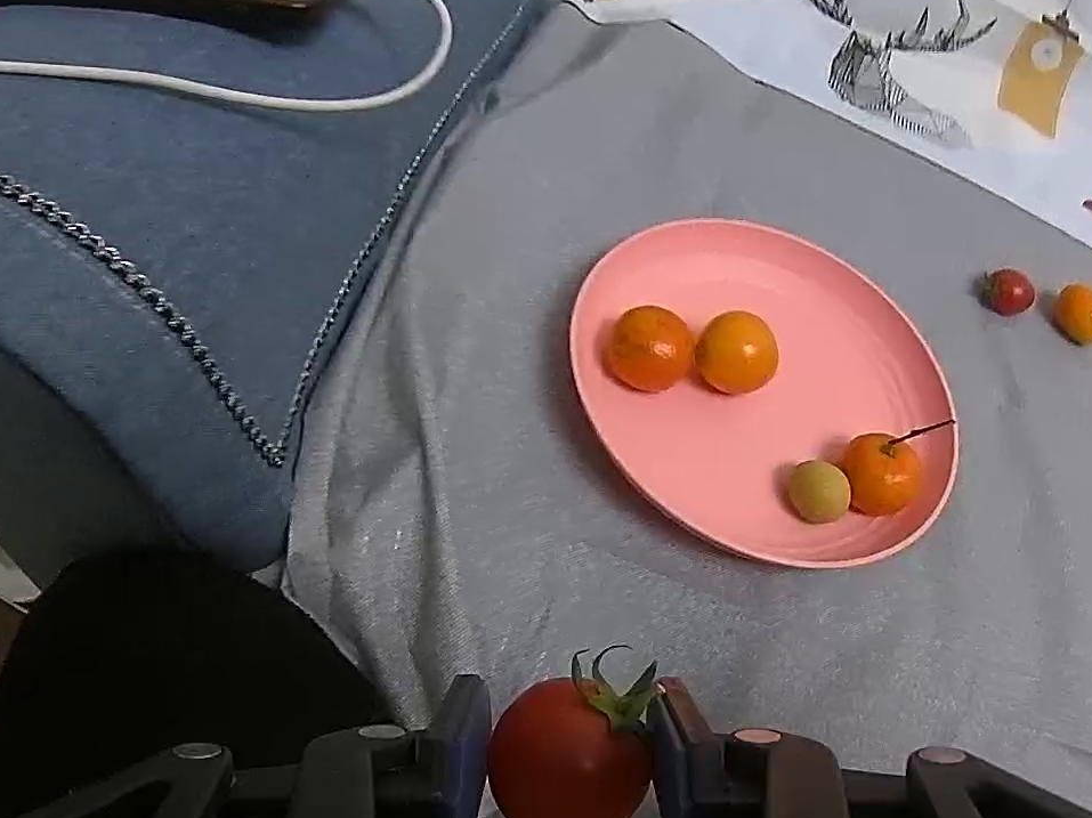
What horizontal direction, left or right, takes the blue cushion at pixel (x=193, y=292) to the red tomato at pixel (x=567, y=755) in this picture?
right
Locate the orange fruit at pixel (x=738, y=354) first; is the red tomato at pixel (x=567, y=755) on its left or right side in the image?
left
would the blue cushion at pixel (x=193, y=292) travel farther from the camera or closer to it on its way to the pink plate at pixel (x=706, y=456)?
farther
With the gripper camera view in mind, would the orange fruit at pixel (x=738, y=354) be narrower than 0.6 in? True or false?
false
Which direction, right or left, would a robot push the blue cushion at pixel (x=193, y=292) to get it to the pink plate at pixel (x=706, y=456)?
right
